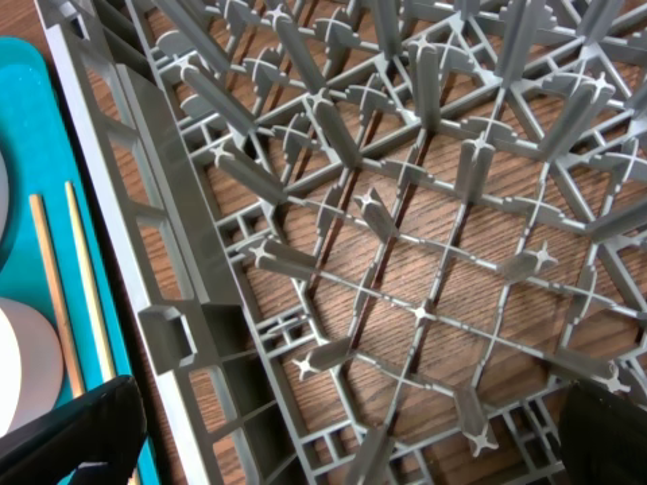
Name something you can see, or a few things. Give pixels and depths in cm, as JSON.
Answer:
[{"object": "grey dish rack", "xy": [463, 202], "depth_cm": 25.0}]

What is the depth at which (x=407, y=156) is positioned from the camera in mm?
249

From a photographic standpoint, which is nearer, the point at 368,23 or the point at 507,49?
the point at 507,49

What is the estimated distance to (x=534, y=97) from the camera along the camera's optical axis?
10.28 inches

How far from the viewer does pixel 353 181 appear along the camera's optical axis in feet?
0.928

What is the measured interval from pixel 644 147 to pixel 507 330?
0.426 feet

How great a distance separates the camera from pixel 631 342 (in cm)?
22.7

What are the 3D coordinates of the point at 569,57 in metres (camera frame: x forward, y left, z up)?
(0.255, -0.150, 0.113)

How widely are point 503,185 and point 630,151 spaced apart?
0.068 meters

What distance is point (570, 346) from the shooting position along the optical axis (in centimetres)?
23.6

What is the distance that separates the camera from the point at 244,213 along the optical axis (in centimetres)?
28.4

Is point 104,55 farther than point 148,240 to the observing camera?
No

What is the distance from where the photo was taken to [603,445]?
0.250ft

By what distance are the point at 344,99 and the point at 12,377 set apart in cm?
26.9

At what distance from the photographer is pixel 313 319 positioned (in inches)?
10.37

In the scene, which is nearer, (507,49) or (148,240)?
(507,49)

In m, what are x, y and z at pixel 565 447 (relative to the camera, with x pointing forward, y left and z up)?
(0.090, -0.052, -0.044)

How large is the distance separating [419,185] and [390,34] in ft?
0.296
